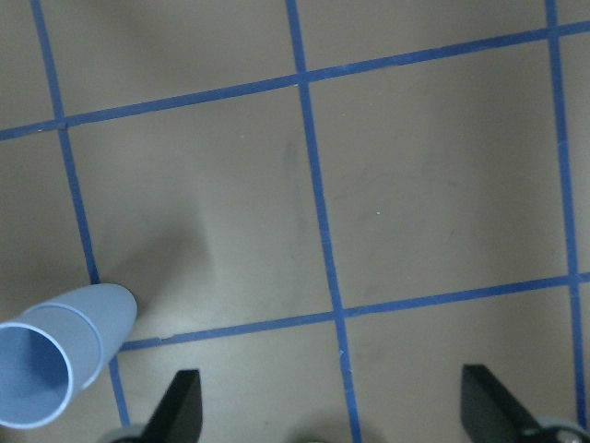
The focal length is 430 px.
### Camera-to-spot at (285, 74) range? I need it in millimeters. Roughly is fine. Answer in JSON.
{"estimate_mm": 400}

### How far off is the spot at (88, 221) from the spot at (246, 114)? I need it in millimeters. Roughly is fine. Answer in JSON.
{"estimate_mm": 190}

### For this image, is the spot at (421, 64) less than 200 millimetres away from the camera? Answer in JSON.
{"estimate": false}

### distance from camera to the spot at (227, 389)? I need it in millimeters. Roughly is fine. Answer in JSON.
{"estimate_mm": 447}

